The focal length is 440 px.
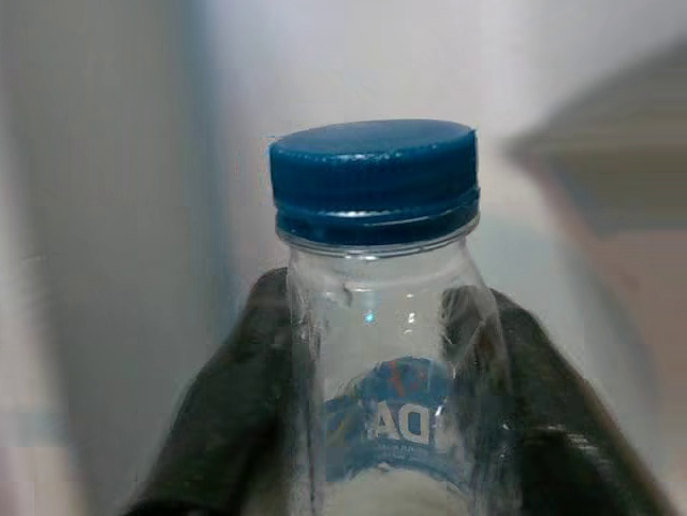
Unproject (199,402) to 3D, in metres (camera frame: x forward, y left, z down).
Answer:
(0.060, 0.020, 0.021)

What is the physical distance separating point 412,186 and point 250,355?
1.36 inches

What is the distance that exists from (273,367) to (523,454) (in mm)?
37

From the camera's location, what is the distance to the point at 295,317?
7.0cm

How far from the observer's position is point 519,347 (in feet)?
0.227

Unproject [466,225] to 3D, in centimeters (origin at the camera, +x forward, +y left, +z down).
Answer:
(6.7, -1.9, -0.4)

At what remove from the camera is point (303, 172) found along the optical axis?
0.062 metres

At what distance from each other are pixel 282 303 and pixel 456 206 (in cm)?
3.2

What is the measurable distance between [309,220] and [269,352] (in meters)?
0.021

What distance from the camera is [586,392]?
0.203ft

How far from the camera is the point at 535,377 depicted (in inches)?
2.55

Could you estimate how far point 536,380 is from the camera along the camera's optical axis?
6.4 centimetres

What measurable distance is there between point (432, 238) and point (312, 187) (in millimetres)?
19

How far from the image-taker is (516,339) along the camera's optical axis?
70mm

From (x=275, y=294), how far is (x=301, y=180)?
0.021 meters

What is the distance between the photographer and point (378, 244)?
0.210 ft

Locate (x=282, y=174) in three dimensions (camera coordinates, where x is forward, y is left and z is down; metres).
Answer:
(0.064, 0.009, -0.012)

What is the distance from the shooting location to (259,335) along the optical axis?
0.068 metres
